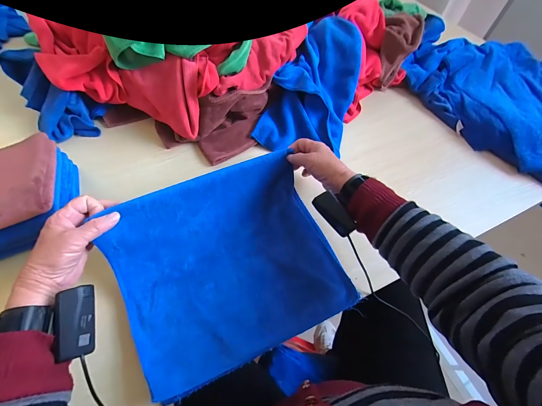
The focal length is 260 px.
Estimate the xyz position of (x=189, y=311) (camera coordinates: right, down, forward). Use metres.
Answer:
(-0.120, 0.160, 0.376)

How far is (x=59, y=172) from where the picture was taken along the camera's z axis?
433 mm

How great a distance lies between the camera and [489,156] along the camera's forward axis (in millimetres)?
570

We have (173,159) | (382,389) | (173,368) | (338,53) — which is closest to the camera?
(382,389)

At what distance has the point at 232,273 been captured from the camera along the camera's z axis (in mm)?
406

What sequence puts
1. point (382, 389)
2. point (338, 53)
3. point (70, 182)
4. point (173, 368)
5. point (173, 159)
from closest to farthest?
1. point (382, 389)
2. point (173, 368)
3. point (70, 182)
4. point (173, 159)
5. point (338, 53)

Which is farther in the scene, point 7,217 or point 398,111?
point 398,111

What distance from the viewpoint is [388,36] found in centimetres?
62.9

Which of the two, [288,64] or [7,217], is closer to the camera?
[7,217]

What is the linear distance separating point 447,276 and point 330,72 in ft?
1.722

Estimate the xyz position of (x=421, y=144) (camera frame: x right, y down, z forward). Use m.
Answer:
(0.343, -0.134, 0.583)

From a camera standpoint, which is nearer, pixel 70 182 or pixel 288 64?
pixel 70 182

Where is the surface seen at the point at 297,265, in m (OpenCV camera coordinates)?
(0.043, 0.099, 0.408)

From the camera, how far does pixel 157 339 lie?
35.0cm

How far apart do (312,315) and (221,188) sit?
236 mm

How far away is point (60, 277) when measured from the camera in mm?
295

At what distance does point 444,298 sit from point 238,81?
1.617 ft

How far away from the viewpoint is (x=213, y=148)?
549mm

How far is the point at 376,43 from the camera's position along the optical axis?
654 millimetres

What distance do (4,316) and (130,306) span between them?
13.5 centimetres

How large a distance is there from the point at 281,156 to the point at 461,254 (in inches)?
11.60

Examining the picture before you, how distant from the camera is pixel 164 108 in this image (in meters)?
0.540

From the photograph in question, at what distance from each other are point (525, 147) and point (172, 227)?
727 millimetres
